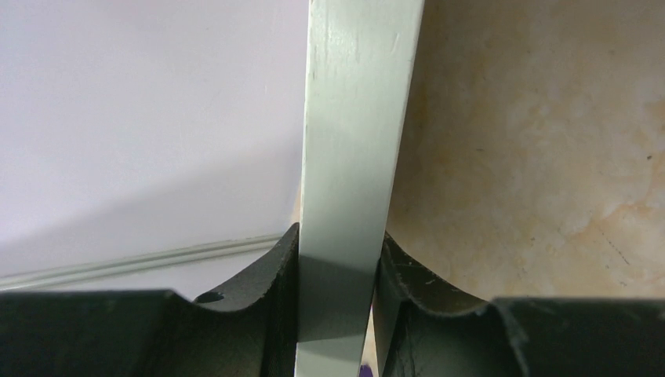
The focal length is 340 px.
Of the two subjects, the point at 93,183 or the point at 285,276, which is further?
the point at 93,183

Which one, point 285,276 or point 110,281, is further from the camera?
point 110,281

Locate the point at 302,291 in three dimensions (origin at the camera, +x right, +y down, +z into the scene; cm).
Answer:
(-1.2, 3.5, 11.4)

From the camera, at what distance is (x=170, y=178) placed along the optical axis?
0.668 meters

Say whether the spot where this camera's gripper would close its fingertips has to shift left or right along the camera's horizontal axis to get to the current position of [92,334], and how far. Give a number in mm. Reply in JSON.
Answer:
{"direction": "left", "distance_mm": 22}

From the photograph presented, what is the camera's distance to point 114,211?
0.678 m

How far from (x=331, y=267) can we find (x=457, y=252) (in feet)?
0.834

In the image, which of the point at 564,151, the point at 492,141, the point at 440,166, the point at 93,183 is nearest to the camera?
the point at 564,151

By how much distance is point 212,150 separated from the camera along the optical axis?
2.147 feet

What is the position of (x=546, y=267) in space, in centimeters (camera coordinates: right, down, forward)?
(15.5, 5.8, 24.9)

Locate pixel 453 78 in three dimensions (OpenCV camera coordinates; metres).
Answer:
(0.107, -0.102, 0.313)

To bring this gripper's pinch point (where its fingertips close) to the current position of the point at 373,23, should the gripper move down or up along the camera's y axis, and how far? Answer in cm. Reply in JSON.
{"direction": "up", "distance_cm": 5.7}

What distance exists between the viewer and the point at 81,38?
1.480 ft

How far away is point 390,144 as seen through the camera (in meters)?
0.091

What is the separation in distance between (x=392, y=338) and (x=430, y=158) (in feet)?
0.928

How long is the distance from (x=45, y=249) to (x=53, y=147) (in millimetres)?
269

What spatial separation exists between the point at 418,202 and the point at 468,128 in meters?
0.108

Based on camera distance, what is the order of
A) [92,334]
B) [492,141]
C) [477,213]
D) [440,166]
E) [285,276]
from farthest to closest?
[440,166]
[477,213]
[492,141]
[285,276]
[92,334]

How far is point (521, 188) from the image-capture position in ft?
0.862

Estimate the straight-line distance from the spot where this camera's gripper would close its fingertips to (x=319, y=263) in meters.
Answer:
0.041

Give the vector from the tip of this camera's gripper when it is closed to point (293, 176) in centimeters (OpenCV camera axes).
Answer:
(-10.2, -4.7, 63.2)

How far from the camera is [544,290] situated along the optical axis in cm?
25.2

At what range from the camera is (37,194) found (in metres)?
0.589

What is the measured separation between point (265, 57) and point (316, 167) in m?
0.518

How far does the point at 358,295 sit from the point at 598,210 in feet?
0.619

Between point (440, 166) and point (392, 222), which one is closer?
point (440, 166)

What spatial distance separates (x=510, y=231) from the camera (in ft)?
0.900
